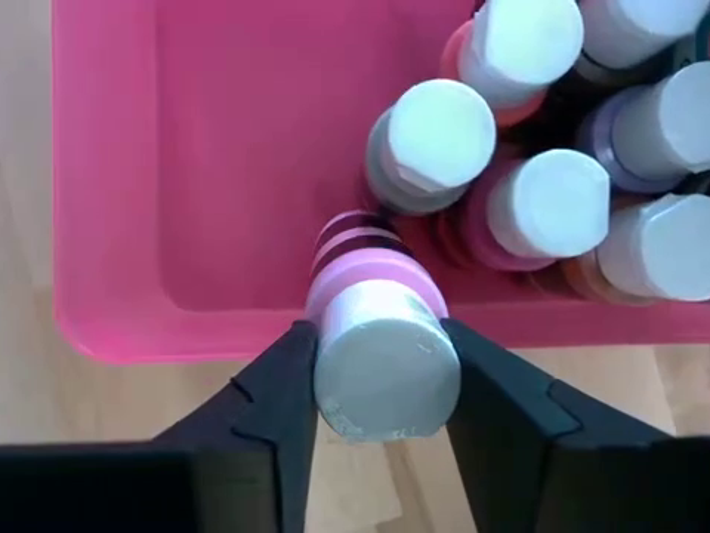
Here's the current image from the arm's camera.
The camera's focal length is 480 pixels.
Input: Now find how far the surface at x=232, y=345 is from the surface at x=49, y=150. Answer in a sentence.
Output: It's about 13.3 cm.
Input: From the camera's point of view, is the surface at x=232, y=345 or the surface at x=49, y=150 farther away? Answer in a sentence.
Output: The surface at x=49, y=150 is the more distant one.
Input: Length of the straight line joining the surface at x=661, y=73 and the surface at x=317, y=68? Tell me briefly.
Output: Around 13.5 cm, point to point.
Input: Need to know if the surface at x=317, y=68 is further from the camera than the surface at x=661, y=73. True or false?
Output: true
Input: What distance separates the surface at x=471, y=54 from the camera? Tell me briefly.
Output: About 12.2 cm.
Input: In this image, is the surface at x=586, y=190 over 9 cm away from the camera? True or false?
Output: true
